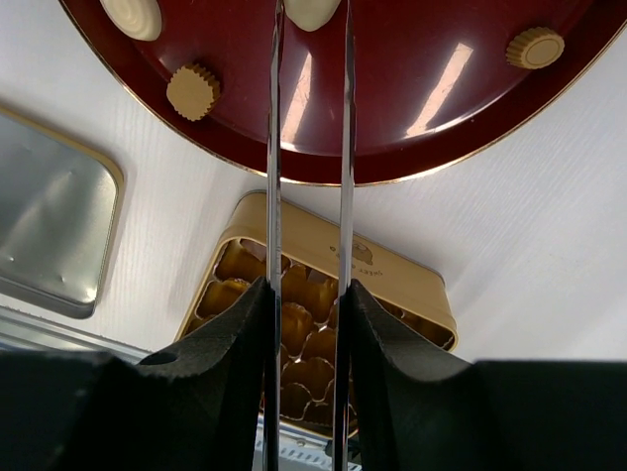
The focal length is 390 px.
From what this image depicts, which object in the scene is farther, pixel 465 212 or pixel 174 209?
pixel 174 209

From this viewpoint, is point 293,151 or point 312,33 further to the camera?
point 293,151

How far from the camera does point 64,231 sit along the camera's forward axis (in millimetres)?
317

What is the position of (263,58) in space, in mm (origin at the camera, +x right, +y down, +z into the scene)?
(-29, -103, 226)

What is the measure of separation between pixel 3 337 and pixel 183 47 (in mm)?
383

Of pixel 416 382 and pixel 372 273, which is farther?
pixel 372 273

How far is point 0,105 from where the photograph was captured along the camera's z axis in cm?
26.0

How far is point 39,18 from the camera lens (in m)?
0.227

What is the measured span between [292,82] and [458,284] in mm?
203

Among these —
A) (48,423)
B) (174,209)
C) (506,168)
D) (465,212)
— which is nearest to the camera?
(48,423)

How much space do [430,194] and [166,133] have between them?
18.6cm

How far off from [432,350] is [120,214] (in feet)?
0.952

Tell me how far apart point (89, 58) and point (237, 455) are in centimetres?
25.4

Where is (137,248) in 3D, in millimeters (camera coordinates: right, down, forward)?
(-147, 11, 324)

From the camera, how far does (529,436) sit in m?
0.030

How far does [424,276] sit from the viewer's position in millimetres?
297

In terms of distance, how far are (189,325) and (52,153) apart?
0.516 feet

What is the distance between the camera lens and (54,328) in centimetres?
39.5

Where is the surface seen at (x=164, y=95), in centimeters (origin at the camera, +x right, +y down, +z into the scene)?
(-9.0, -8.4, 23.3)

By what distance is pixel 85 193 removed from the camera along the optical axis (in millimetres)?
293

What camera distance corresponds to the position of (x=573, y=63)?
198mm

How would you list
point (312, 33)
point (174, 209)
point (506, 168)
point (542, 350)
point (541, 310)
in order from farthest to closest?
point (542, 350)
point (541, 310)
point (174, 209)
point (506, 168)
point (312, 33)

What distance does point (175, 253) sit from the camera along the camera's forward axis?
0.323 m
